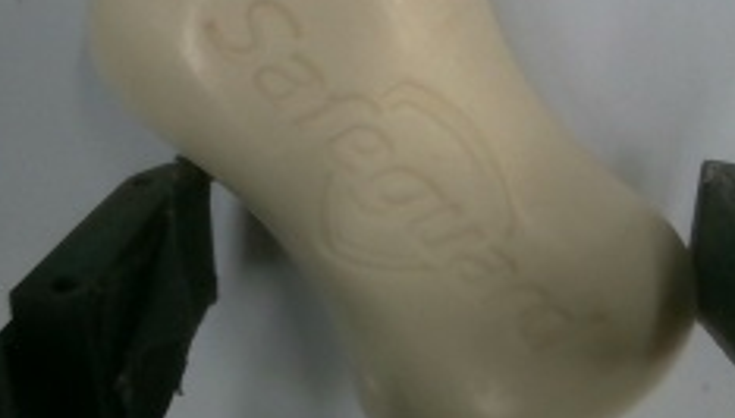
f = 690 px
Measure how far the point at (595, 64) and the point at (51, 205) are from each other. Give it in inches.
Roughly 3.6 inches in a straight line.
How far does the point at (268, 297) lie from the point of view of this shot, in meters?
0.118 meters or so.
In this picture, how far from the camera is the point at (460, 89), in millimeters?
Depth: 79 millimeters.
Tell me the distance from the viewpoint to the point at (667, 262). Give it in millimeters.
I'd say 79 millimeters.
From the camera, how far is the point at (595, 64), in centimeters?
10.9 centimeters, roughly.
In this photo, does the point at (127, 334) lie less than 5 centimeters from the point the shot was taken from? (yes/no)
no
